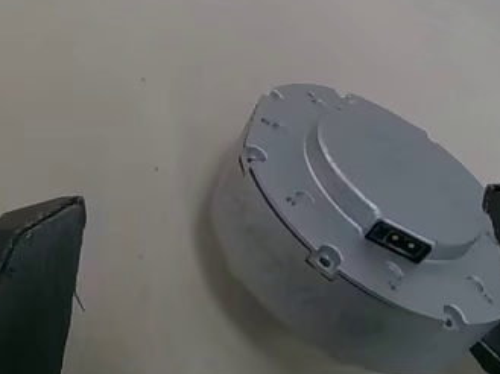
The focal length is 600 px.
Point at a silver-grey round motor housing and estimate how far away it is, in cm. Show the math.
Position in the image: (351, 225)
Endpoints: (237, 150), (495, 322)
Span in pixels = √((495 - 237)² + (322 - 150)²) = 310 px
True span ≈ 6.9 cm
Distance from the camera = focal length × true span / span in pixels = 600 × 6.9 / 310 = 13.4 cm
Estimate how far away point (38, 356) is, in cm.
7.7
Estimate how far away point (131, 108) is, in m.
0.189
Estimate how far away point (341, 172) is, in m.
0.139
